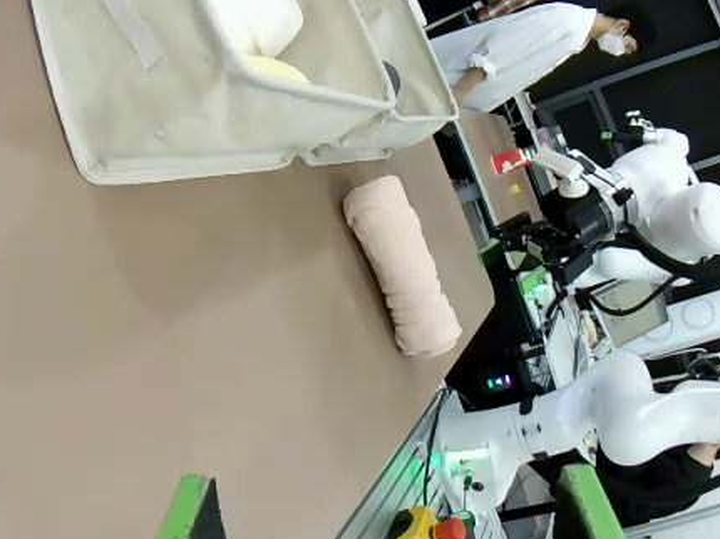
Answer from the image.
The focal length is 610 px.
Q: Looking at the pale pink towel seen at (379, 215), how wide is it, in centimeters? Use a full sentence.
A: In reality, the pale pink towel seen at (379, 215) is 6.5 centimeters wide.
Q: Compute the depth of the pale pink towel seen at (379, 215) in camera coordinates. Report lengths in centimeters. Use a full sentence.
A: The distance between the lens and the pale pink towel seen at (379, 215) is 66.3 centimeters.
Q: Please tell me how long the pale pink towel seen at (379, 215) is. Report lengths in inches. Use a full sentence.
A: The real-world length of the pale pink towel seen at (379, 215) comes to approximately 8.2 inches.
